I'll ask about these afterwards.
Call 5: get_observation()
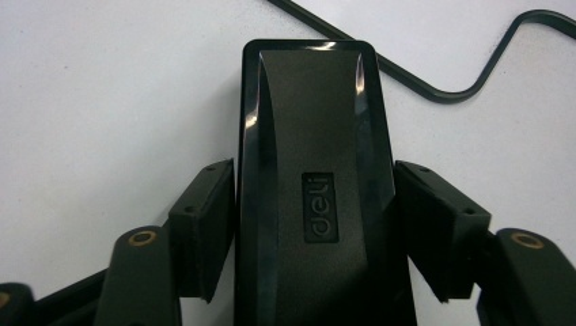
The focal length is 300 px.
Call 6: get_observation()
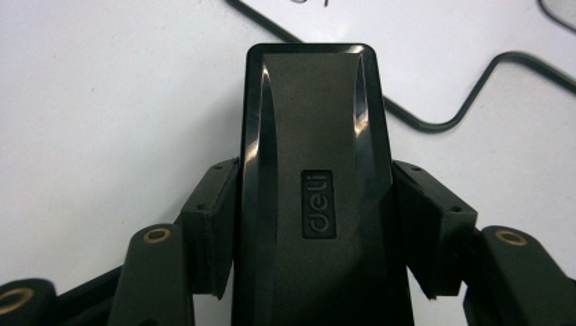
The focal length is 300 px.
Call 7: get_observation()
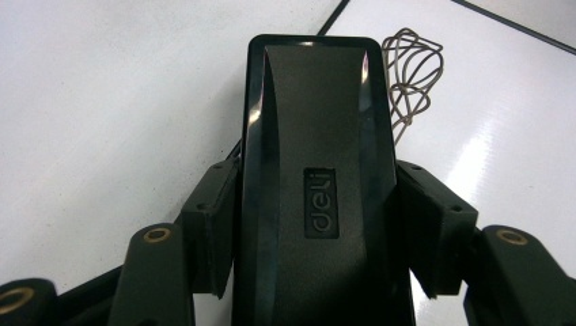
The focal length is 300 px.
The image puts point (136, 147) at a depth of 13.0cm.
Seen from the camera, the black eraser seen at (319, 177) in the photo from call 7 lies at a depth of 8.3cm.
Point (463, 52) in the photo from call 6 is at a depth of 17.1cm.
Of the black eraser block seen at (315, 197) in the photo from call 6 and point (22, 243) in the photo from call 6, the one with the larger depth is point (22, 243) in the photo from call 6.
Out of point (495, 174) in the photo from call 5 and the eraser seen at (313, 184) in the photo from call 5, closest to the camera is the eraser seen at (313, 184) in the photo from call 5.
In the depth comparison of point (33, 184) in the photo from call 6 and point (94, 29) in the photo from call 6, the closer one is point (33, 184) in the photo from call 6.
